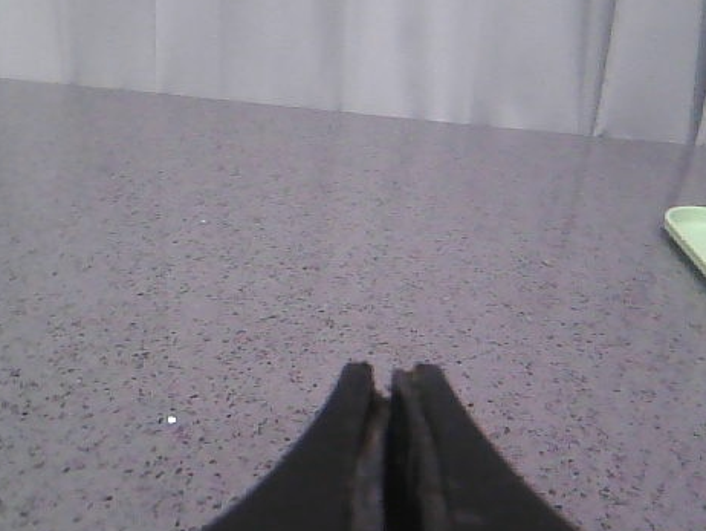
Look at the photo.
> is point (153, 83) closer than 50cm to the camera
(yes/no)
no
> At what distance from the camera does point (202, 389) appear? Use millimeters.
about 313mm
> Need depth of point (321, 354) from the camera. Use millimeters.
about 342mm
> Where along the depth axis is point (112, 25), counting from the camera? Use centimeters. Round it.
about 73cm
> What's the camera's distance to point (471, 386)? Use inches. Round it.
about 13in
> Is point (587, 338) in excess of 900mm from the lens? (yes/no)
no
